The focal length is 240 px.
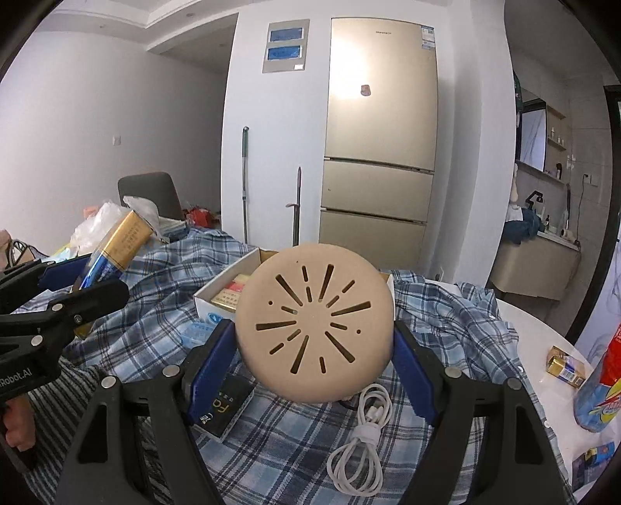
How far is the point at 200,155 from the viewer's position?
2.958 metres

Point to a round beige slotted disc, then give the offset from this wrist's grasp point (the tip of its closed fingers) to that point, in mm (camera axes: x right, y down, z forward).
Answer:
(314, 326), offset (1, -5, -21)

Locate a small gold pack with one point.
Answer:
(567, 367)

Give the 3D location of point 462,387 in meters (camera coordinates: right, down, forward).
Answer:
(0.052, 0.044, 0.061)

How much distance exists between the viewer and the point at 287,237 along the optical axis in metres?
1.803

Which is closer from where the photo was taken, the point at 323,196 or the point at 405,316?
the point at 405,316

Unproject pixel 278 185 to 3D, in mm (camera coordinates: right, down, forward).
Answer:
(-227, -537, 1669)

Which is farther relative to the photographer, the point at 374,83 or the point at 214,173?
the point at 214,173

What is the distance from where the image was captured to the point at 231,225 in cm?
188.1

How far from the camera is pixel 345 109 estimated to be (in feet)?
3.049

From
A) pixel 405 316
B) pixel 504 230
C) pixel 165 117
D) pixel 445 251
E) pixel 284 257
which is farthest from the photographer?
pixel 165 117

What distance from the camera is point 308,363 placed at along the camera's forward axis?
0.324ft

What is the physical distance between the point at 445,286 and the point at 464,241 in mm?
844

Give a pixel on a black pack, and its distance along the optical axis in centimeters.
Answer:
(225, 408), 16.0 centimeters

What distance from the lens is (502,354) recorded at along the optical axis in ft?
0.647

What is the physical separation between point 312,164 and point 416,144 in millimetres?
804

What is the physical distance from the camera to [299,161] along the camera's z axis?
156.4cm

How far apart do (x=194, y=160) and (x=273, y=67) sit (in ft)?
6.803

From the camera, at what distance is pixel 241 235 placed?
6.218 ft

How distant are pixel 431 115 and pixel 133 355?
1244 mm

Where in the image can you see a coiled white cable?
(361, 447)

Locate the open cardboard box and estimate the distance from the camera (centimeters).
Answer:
(217, 295), 30.6 centimeters
